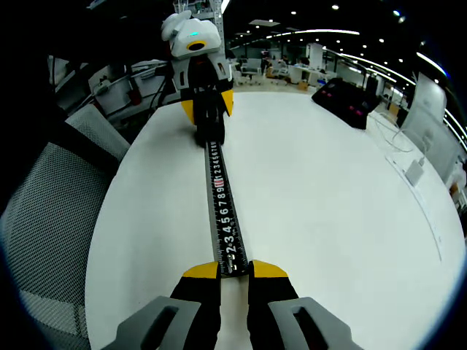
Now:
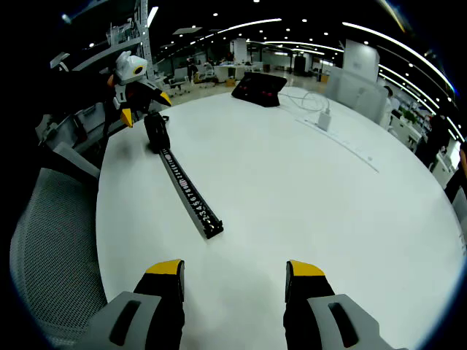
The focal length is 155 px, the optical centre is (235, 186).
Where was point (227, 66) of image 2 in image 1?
[301, 69]
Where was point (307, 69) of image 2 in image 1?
[378, 93]
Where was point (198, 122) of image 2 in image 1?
[268, 119]
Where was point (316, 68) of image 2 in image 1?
[386, 94]
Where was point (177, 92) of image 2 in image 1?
[248, 81]
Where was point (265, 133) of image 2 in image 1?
[354, 167]
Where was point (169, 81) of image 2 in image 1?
[241, 68]
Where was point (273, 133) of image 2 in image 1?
[363, 169]
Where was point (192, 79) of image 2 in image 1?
[264, 73]
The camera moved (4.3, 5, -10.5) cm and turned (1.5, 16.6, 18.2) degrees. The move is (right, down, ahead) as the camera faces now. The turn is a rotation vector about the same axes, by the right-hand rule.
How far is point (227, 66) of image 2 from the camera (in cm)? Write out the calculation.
Match in image 1: (301, 69)
Lens distortion: too large to triangulate
Depth: about 337.0 cm
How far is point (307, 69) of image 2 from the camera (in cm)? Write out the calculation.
Match in image 1: (378, 93)
Lens distortion: too large to triangulate
Depth: about 394.9 cm
